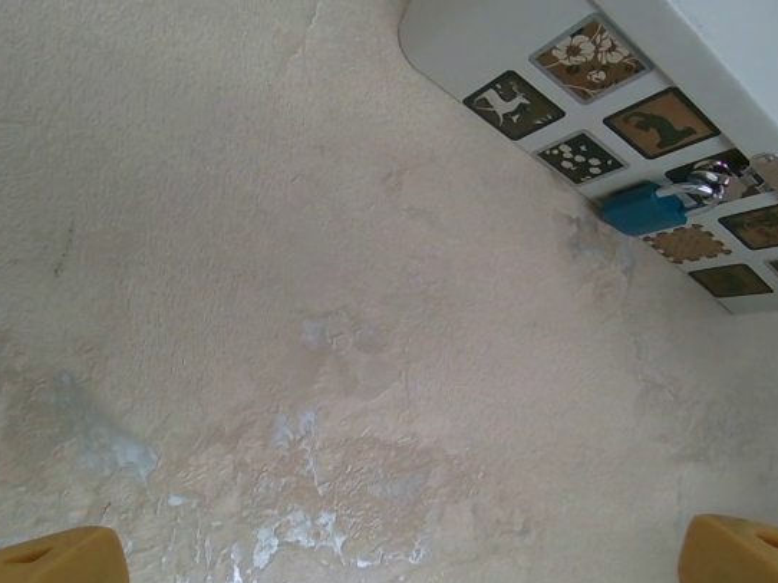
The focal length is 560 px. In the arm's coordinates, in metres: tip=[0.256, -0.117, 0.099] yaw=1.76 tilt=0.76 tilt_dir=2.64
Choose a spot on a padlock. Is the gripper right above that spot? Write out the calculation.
Padlock: pixel (645, 206)
Spot straight below the gripper: (246, 479)
Gap right in the picture ~ 0.149 m
Gap up in the picture ~ 0.102 m
Picture right, in the arm's axes = (cos(yaw), sin(yaw)) = (cos(1.76), sin(1.76)) = (-0.188, 0.982)
Picture up, in the arm's axes = (-sin(yaw), cos(yaw)) = (-0.982, -0.188)
Move = gap right * picture right + gap up * picture up = 0.149 * (-0.188, 0.982) + 0.102 * (-0.982, -0.188) = (-0.128, 0.127) m
New position = tip + move = (0.256, -0.117) + (-0.128, 0.127) = (0.128, 0.010) m
Distance to move = sqrt((-0.128)**2 + 0.127**2) = 0.180 m
Lined up (within 0.02 m)? 0.180 >= 0.02, so no
